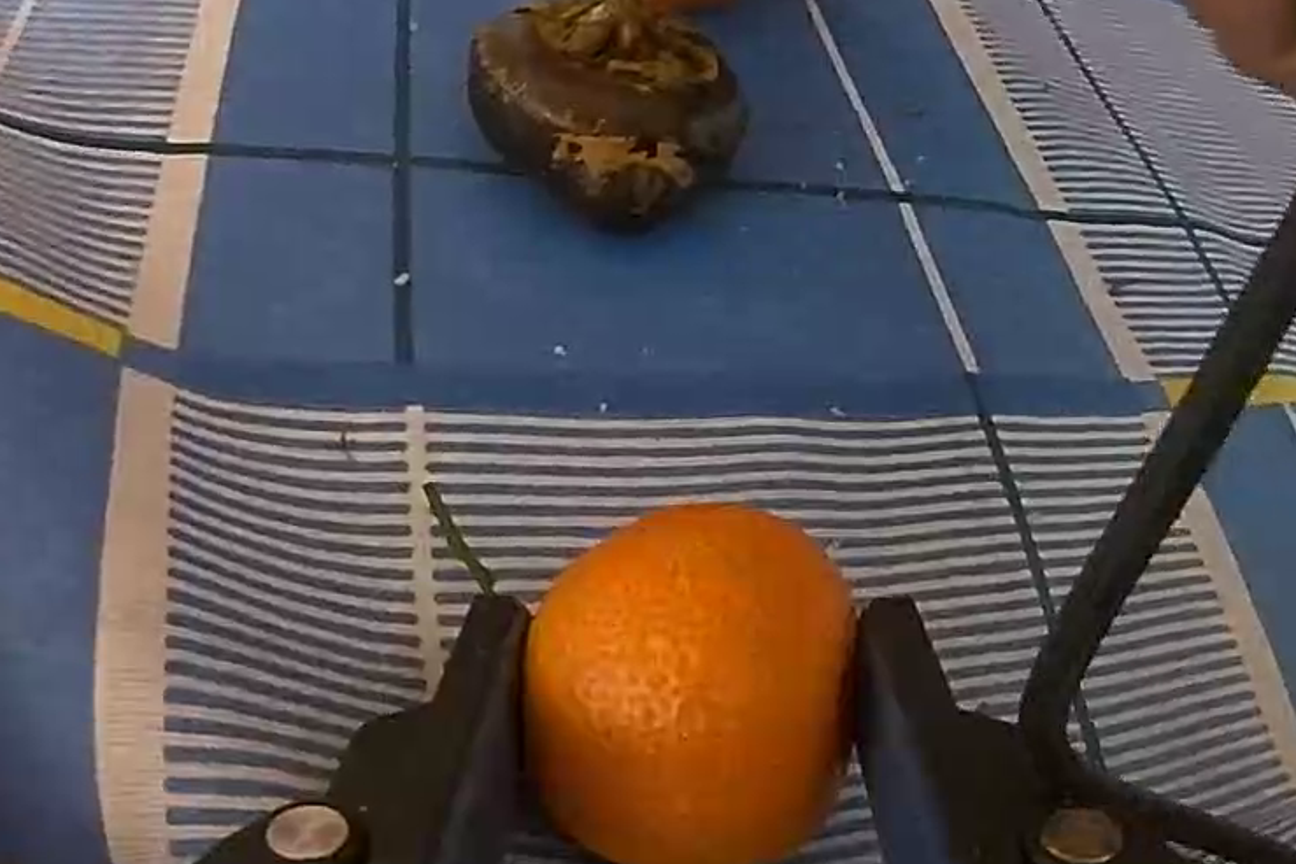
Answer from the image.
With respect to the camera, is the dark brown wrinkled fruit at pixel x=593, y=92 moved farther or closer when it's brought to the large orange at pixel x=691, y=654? Closer
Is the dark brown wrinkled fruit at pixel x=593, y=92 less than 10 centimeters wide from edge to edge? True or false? True
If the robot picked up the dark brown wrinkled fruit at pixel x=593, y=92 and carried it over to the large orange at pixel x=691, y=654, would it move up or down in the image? Down
